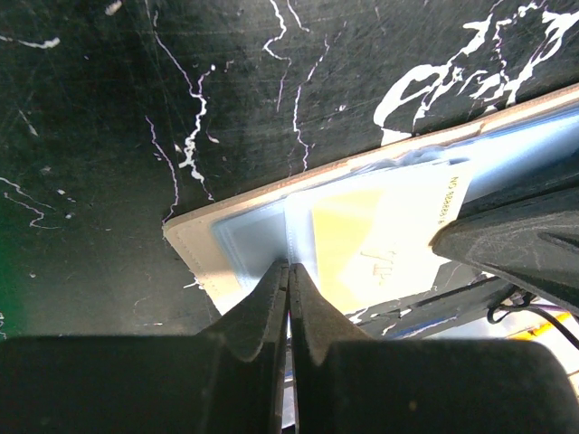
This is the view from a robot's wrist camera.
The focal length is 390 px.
I need to know: is the spot at pixel (x=93, y=259) over 0.06 metres from the camera?
1. No
2. Yes
=> 2. Yes
Range to the spot at pixel (x=545, y=61)?
1. 0.06 metres
2. 0.11 metres
3. 0.20 metres
=> 2. 0.11 metres
Along the viewing direction, how far away is the spot at pixel (x=327, y=278)?
1. 0.56 metres
2. 0.16 metres
3. 1.04 metres
4. 0.30 metres
=> 2. 0.16 metres
0.2 metres — is the spot at pixel (x=157, y=163) closer than that to the camera?
1. No
2. Yes
=> 2. Yes
Quick one: the spot at pixel (x=354, y=106) or the spot at pixel (x=24, y=330), which is farther out from the camera?
1. the spot at pixel (x=24, y=330)
2. the spot at pixel (x=354, y=106)
=> 1. the spot at pixel (x=24, y=330)
i need the depth for the spot at pixel (x=251, y=138)
1. 0.10 metres
2. 0.19 metres
3. 0.38 metres
4. 0.76 metres
=> 1. 0.10 metres
